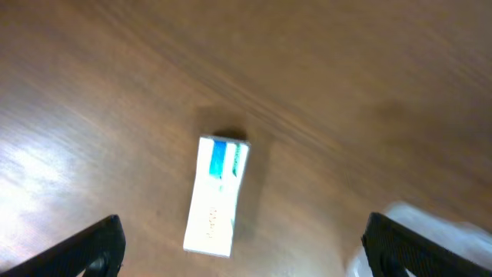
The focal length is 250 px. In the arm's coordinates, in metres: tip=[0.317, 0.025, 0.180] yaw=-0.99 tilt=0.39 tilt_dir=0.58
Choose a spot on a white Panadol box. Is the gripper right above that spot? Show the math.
White Panadol box: at (223, 152)
Where the gripper would land: (246, 163)
Error right in the image ≈ -0.023 m
Error up in the image ≈ 0.011 m
Image right, in the arm's axes = (cos(yaw), sin(yaw)) = (cos(-0.99), sin(-0.99)) = (0.549, -0.836)
Image up, in the arm's axes = (-sin(yaw), cos(yaw)) = (0.836, 0.549)
Move = error right * image right + error up * image up = -0.023 * (0.549, -0.836) + 0.011 * (0.836, 0.549) = (-0.003, 0.025) m
Target = tip + move = (0.317, 0.025) + (-0.003, 0.025) = (0.314, 0.050) m
Length of the move = sqrt((-0.003)^2 + 0.025^2) = 0.025 m
Lined up (within 0.02 m)? 0.025 >= 0.02, so no
